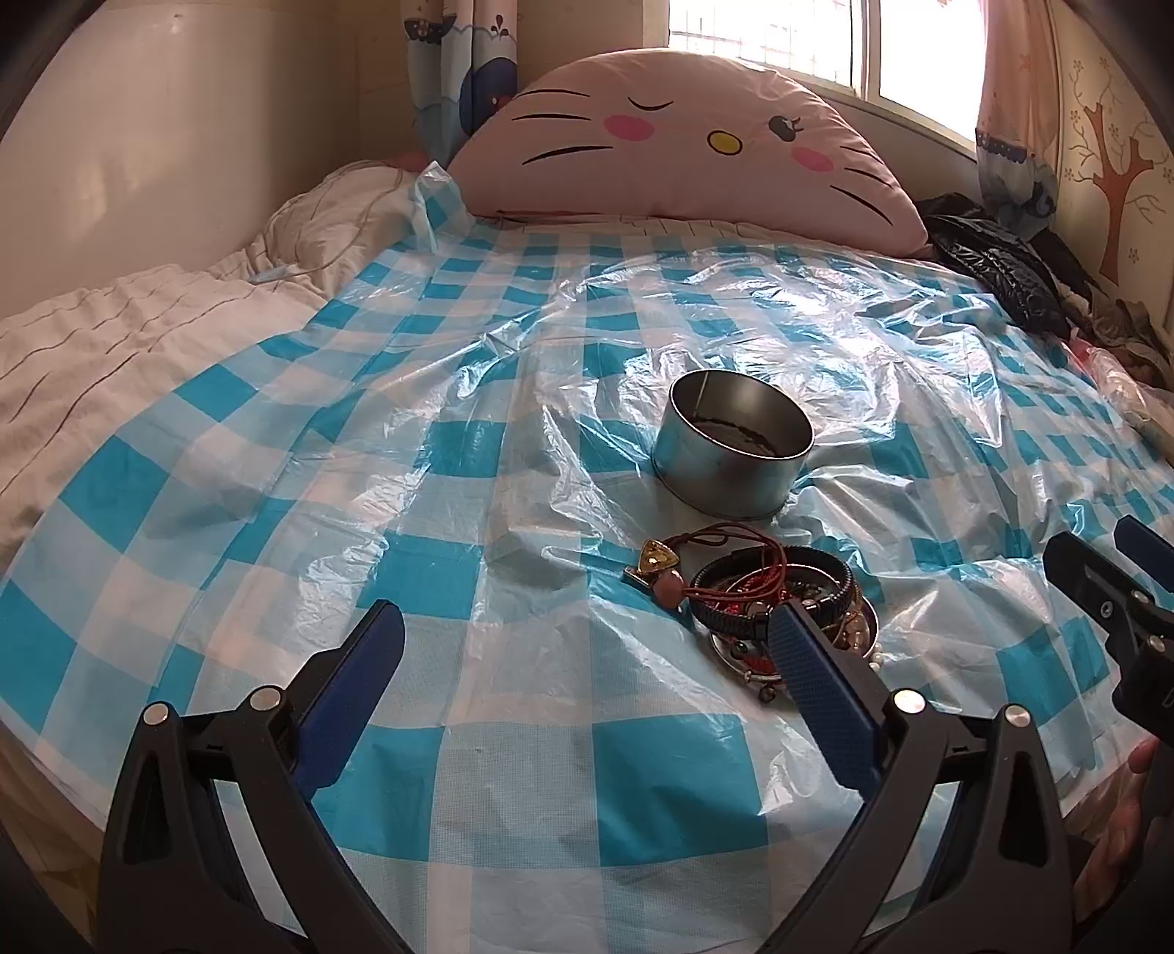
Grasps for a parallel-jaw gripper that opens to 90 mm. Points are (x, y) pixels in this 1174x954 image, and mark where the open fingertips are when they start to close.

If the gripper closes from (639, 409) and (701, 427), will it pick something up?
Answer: Yes

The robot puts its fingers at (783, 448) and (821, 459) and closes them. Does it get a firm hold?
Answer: Yes

